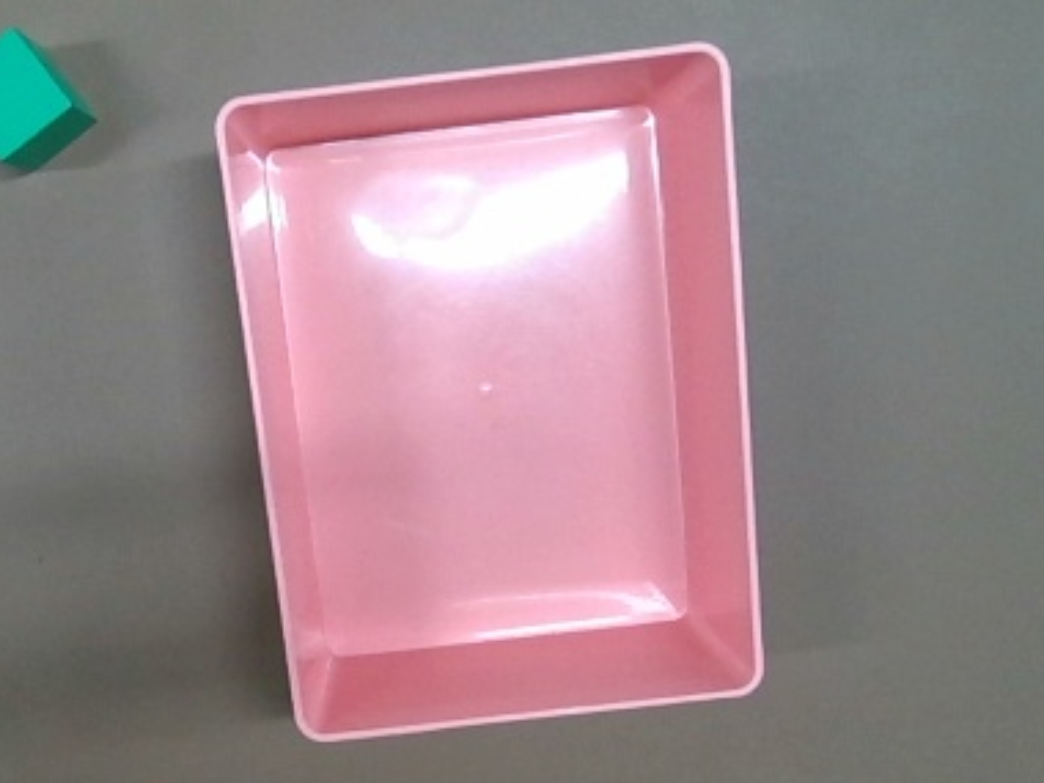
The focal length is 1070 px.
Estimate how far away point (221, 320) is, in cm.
61.0
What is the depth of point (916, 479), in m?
0.623
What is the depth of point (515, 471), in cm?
62.6
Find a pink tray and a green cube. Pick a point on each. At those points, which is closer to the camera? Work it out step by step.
Pink tray: pixel (484, 259), depth ≈ 60.3 cm
Green cube: pixel (9, 92), depth ≈ 54.2 cm
Compare the depths: 54.2 < 60.3
Closer: green cube
